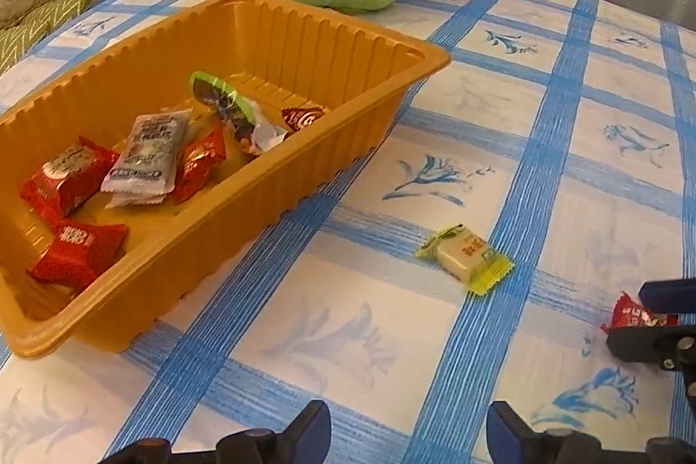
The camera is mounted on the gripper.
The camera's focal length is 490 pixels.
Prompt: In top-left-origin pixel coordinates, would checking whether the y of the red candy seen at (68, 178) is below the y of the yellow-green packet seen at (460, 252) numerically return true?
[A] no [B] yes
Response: B

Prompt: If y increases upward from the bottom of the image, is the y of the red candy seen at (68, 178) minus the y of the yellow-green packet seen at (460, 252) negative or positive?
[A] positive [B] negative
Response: A

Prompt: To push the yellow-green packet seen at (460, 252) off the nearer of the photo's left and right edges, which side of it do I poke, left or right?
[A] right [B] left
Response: B

